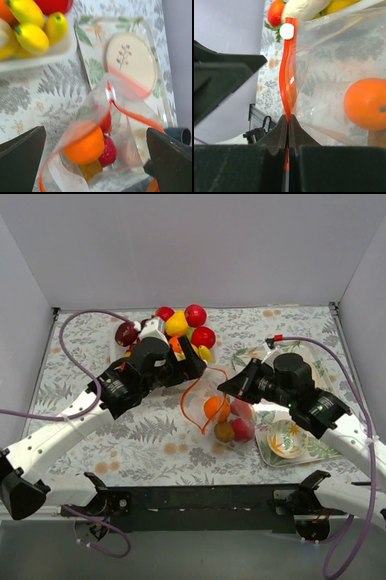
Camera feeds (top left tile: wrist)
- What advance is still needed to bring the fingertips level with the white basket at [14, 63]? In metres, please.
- Around 0.14 m to go.
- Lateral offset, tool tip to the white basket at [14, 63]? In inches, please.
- From here, 5 in left.
